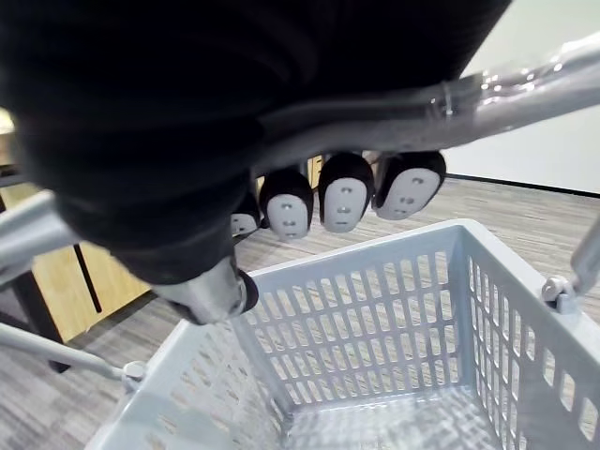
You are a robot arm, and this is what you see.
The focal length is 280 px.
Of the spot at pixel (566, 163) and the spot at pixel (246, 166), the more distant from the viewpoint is the spot at pixel (566, 163).
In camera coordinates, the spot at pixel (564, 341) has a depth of 11.9 centimeters.
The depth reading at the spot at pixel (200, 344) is 23.5 centimeters.
